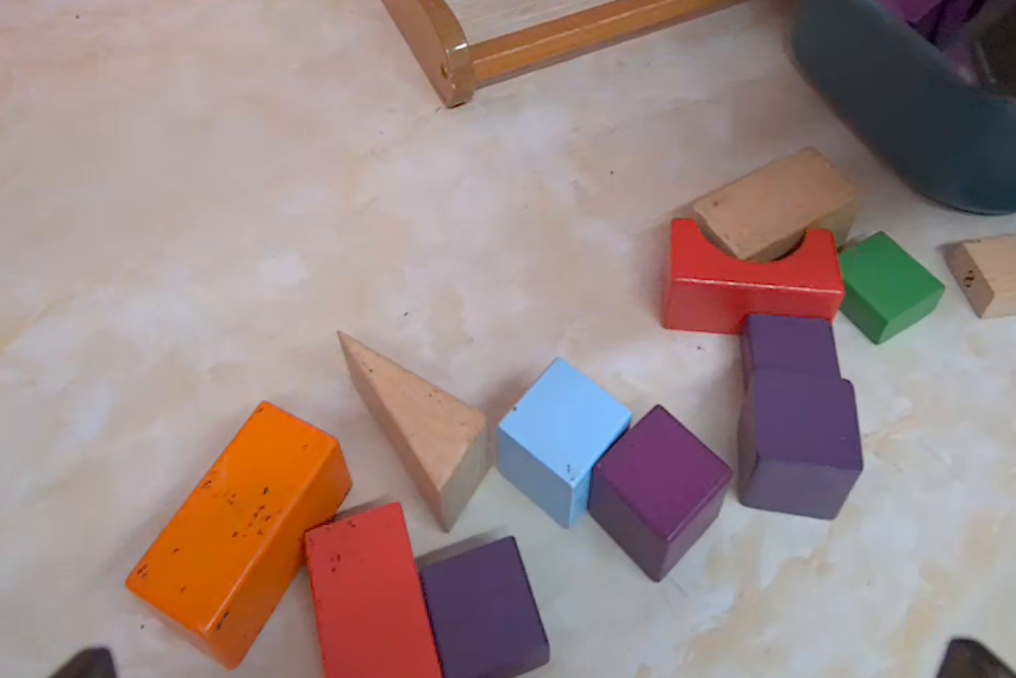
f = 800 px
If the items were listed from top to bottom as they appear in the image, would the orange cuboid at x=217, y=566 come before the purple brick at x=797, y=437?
no
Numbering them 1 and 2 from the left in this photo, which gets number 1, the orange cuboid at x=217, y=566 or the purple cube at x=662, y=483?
the orange cuboid
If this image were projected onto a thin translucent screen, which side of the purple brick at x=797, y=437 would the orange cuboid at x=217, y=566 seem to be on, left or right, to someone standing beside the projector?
left
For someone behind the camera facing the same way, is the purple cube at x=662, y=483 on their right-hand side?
yes
